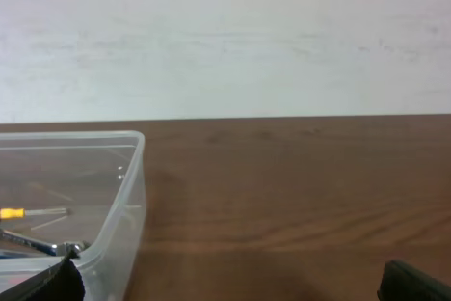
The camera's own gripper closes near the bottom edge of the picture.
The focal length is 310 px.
### fingertips to the container seen at (41,170), forward component along the gripper's pointing direction only?
25 centimeters

### If the gripper were to line up with the container seen at (41,170), would it shift left or right?
left

